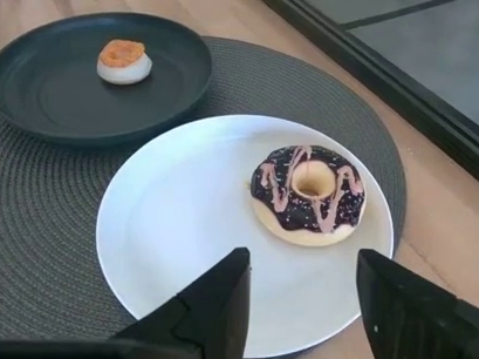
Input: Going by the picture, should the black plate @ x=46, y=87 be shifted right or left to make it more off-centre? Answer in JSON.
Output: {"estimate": "left"}
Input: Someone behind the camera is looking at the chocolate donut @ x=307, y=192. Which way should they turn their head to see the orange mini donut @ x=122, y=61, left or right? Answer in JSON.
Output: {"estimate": "left"}
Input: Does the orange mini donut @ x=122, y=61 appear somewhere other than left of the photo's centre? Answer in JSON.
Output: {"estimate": "no"}
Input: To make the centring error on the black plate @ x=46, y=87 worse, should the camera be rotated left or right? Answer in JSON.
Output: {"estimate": "right"}
